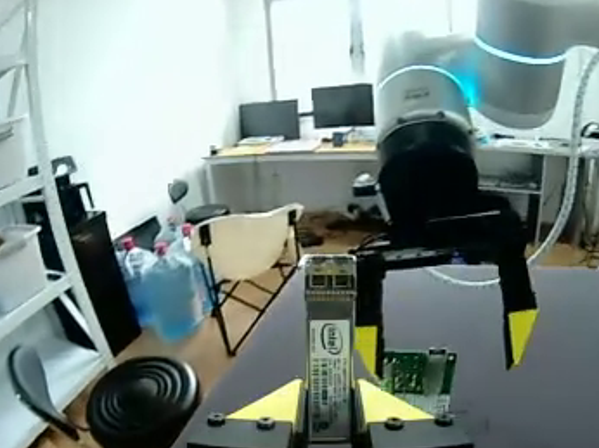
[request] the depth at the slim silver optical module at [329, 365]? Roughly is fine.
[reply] Roughly 4 inches.
